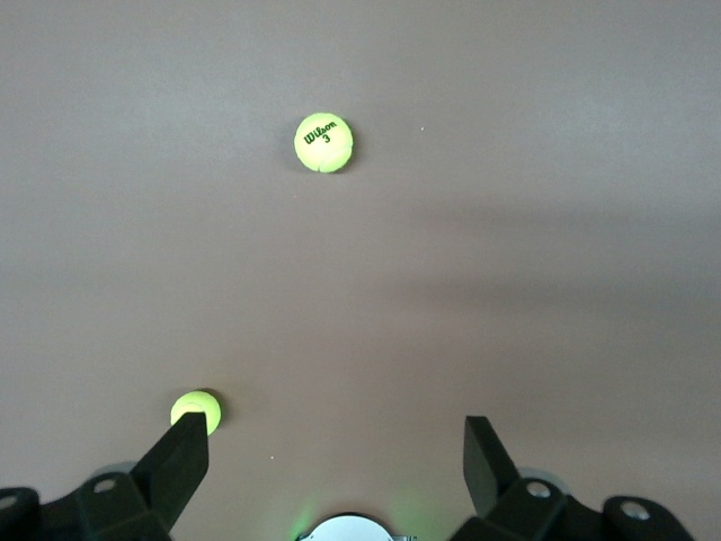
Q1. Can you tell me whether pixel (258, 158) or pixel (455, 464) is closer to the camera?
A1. Going with pixel (258, 158).

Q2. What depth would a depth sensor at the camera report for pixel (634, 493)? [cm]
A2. The depth is 68 centimeters.

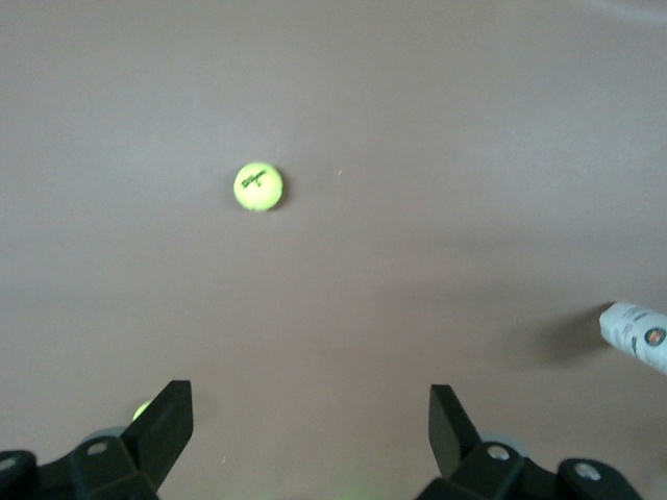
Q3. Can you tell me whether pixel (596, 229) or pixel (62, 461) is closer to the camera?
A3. Going with pixel (62, 461).

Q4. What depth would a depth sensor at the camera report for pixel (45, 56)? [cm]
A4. The depth is 60 centimeters.

